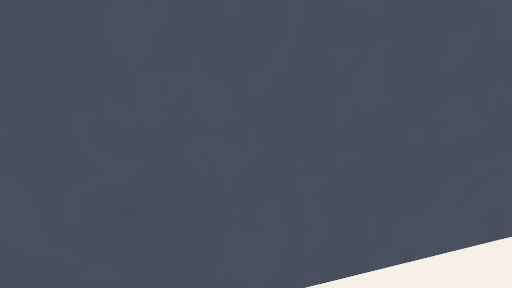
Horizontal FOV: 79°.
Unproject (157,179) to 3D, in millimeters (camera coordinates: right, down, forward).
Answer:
(-390, 141, 1224)

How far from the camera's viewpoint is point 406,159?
1.700m

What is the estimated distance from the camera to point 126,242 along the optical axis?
123.1cm

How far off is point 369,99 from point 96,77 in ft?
3.940

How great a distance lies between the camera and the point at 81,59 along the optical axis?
3.432 ft

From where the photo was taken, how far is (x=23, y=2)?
959mm

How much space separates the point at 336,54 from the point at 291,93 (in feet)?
0.924

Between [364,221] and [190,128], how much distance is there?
1.078 meters

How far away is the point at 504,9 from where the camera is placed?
1.737 m

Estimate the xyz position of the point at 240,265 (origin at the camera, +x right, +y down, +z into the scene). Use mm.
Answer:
(-73, 570, 1449)

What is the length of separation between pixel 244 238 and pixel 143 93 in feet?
2.543

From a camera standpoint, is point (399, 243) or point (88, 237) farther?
point (399, 243)

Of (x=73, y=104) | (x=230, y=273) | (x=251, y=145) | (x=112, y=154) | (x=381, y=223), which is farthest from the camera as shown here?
(x=381, y=223)

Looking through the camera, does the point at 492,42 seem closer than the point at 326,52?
No

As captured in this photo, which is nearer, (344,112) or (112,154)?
(112,154)

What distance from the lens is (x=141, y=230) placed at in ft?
4.077

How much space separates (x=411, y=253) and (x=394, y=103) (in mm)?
951

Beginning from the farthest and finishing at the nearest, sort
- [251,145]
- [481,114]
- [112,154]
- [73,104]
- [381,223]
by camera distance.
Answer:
1. [481,114]
2. [381,223]
3. [251,145]
4. [112,154]
5. [73,104]

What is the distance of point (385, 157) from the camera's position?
164.1 centimetres

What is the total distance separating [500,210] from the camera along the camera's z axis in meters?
2.129

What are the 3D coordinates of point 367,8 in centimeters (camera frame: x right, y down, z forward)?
(50.9, -61.9, 141.2)

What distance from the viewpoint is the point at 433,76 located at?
1.646 metres

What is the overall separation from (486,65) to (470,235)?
110.5 centimetres
